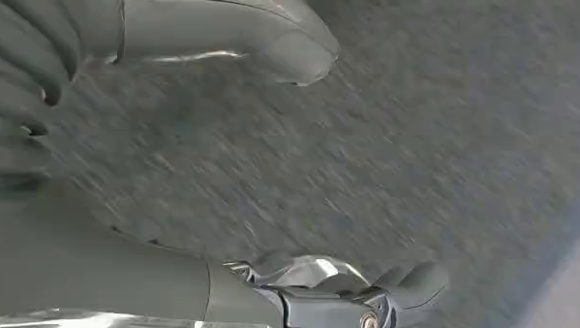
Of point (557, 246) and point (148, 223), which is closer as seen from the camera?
point (148, 223)

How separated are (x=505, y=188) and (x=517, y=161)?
8.5 cm

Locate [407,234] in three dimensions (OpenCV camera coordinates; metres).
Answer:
(0.278, 0.167, 0.964)

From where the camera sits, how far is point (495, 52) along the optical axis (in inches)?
41.72

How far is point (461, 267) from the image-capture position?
3.283 feet

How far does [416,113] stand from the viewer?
984 mm

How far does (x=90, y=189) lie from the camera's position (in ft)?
2.54

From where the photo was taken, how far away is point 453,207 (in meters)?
1.00

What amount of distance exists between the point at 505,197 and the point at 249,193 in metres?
0.68

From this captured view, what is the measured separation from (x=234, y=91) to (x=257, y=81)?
0.05 meters

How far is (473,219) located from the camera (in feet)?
3.35

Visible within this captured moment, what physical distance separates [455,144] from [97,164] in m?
0.79

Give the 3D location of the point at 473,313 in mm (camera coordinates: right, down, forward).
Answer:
(466, 381, 1007)

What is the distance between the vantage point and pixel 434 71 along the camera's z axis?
1.00m

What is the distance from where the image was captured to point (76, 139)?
2.535 feet

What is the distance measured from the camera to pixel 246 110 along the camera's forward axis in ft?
2.85

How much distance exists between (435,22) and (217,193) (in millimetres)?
666

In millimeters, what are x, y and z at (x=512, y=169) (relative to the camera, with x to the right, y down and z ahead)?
(600, 15, 1066)

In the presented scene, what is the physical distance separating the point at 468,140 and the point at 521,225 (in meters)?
0.29
